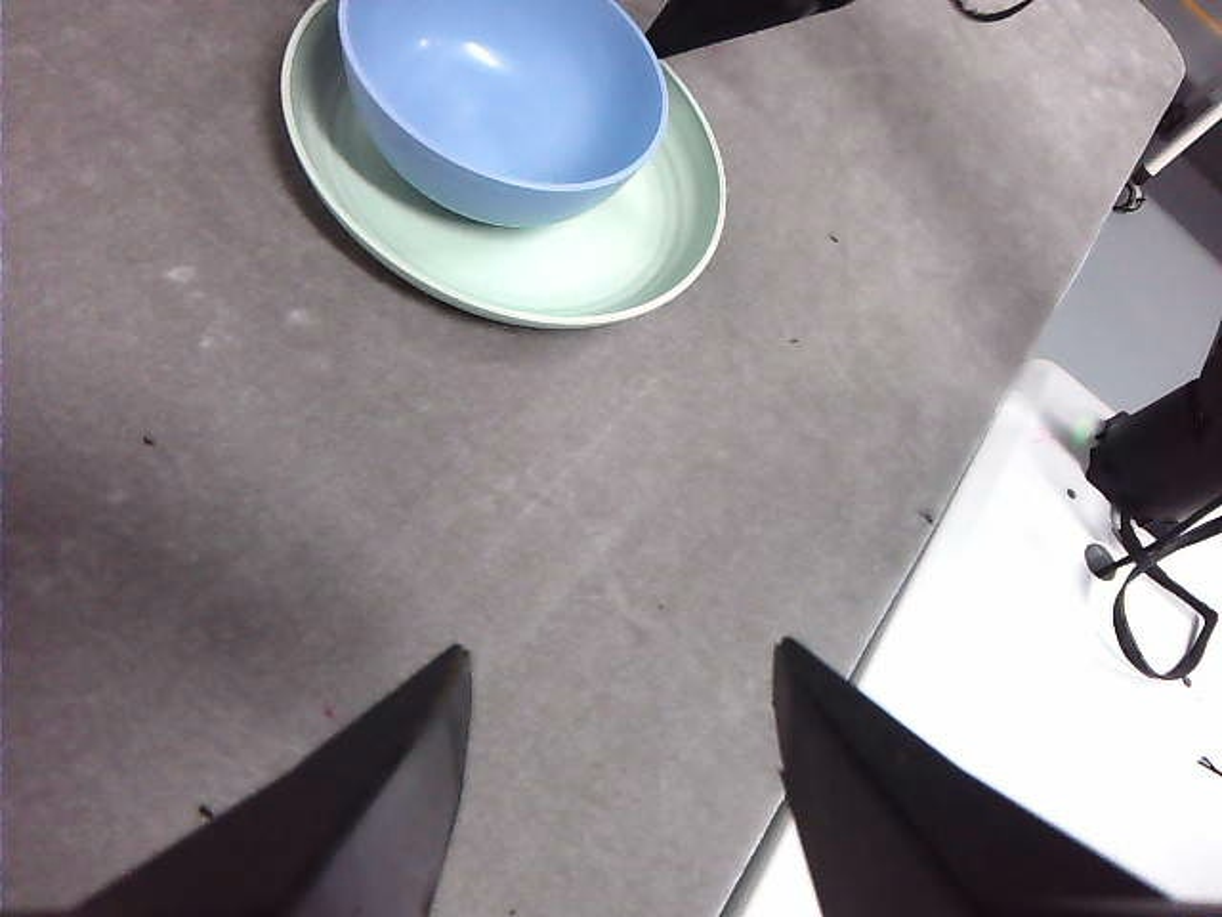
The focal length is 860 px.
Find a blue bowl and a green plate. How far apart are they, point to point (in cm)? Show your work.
Blue bowl: pixel (516, 109), depth ≈ 41.9 cm
Green plate: pixel (604, 266), depth ≈ 40.3 cm
Gap in the image plane ≈ 8.9 cm
Depth gap = 41.9 - 40.3 = 1.6 cm
Distance = √(gap in the image plane² + depth gap²) = √(8.9² + 1.6²) = 9.0 cm
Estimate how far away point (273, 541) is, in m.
0.298
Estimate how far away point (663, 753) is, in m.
0.321
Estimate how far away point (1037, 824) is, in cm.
7.6
